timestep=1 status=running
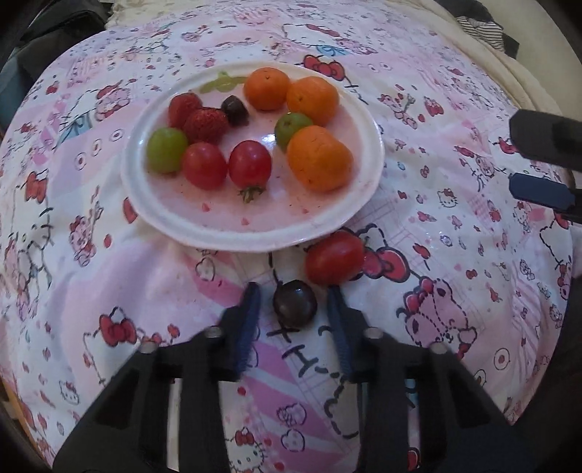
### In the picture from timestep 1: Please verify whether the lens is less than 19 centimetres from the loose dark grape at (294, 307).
Yes.

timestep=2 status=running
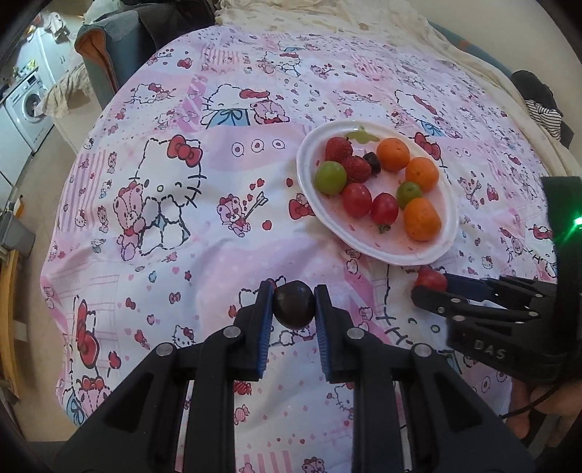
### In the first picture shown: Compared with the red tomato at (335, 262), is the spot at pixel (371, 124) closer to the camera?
No.

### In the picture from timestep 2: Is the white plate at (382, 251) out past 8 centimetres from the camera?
Yes.

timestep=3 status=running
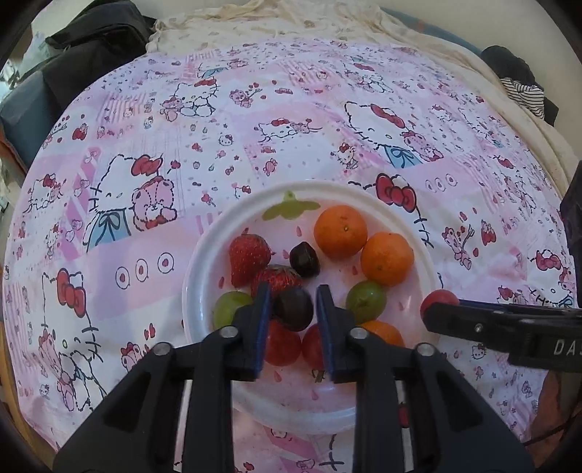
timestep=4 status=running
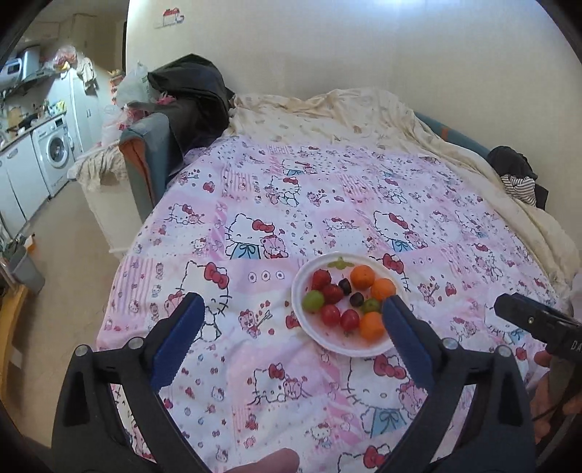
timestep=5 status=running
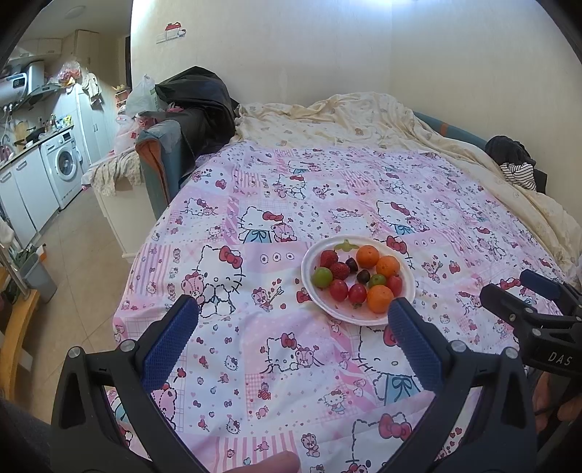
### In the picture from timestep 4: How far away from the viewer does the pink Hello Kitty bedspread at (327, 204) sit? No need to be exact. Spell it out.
Fifty-five centimetres.

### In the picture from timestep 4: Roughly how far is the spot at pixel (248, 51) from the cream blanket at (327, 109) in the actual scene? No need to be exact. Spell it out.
Seventy-one centimetres.

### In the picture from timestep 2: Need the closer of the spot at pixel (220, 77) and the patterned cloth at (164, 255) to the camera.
The patterned cloth at (164, 255).

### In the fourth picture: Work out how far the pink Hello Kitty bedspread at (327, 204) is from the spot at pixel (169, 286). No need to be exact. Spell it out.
Forty centimetres.

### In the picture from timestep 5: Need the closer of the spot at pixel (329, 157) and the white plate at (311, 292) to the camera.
The white plate at (311, 292).

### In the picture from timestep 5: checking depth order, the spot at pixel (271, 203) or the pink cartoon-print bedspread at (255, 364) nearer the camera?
The pink cartoon-print bedspread at (255, 364).

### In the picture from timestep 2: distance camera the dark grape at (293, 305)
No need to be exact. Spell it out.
Eleven centimetres.

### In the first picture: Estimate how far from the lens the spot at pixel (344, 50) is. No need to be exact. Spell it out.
Twenty-two centimetres.

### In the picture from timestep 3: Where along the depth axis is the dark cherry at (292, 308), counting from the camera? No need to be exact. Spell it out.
Eleven centimetres.

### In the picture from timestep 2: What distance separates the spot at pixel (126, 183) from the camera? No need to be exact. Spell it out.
Eighteen centimetres.

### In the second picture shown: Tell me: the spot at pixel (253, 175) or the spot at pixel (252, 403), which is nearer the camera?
The spot at pixel (252, 403).

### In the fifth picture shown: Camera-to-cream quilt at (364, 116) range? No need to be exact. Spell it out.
One hundred thirty-two centimetres.

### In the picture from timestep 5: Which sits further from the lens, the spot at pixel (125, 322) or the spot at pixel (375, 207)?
The spot at pixel (375, 207).

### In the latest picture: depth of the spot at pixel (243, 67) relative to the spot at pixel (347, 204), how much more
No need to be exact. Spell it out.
Seventy-one centimetres.

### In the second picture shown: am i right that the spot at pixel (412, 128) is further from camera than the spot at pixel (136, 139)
Yes.

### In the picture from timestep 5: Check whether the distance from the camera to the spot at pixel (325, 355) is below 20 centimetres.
No.

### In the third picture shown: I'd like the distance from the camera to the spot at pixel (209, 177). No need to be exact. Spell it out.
Twenty centimetres.

